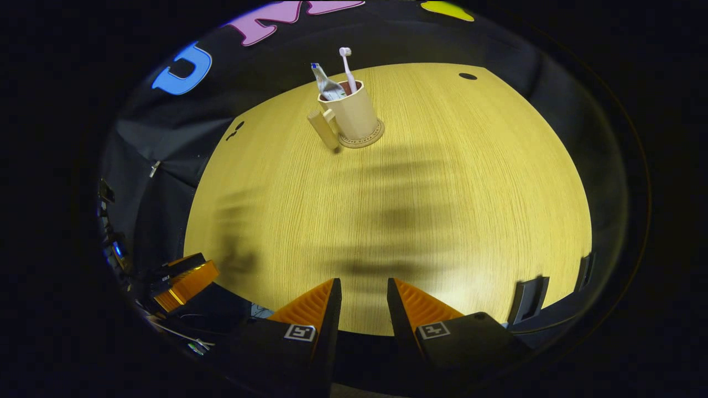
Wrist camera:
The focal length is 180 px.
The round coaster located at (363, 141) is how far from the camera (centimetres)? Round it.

30 centimetres

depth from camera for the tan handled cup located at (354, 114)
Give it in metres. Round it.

0.25 metres

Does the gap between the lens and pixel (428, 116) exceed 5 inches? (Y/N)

Y

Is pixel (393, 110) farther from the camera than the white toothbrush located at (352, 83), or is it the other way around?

pixel (393, 110)

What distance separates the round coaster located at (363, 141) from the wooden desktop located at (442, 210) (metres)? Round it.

0.19 metres

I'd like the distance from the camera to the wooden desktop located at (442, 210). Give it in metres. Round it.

0.21 metres

